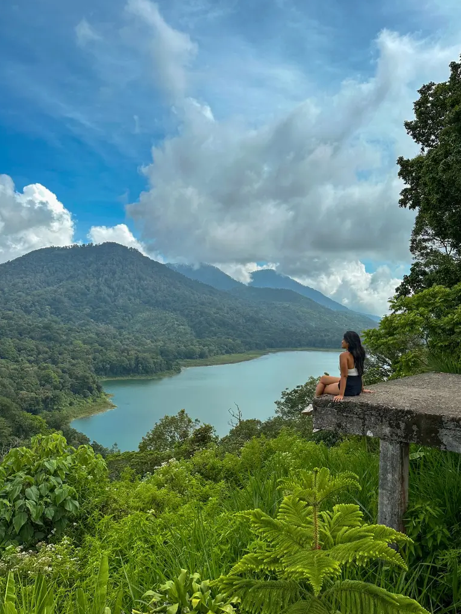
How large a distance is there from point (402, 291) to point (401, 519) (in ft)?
37.6

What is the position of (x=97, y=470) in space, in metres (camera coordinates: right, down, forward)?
(-1.20, 1.48, 3.68)

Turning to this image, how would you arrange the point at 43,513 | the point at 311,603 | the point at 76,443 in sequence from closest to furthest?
1. the point at 311,603
2. the point at 43,513
3. the point at 76,443

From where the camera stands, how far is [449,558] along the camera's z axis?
183cm

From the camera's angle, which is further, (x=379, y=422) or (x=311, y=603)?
(x=379, y=422)

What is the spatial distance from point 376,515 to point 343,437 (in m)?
3.41

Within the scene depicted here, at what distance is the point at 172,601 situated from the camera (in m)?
1.59

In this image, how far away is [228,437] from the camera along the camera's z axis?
17482mm

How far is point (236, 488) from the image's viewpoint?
127 inches

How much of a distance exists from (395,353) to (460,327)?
979 millimetres

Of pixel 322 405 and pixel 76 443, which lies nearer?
pixel 322 405

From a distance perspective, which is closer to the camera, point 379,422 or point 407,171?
point 379,422

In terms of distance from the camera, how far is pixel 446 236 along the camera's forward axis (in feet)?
34.8

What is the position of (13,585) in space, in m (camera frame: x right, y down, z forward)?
(-1.05, 1.35, 1.96)

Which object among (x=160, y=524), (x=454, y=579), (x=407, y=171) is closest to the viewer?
(x=454, y=579)

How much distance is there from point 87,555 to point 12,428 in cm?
3839

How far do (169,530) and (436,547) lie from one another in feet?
5.09

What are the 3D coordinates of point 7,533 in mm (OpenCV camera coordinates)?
(-1700, 1731, 3108)

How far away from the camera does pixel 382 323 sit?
198 inches

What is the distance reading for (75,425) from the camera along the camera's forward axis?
54.3m

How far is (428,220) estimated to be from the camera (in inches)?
435

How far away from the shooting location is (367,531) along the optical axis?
128 centimetres

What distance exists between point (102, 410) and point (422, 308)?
194 feet
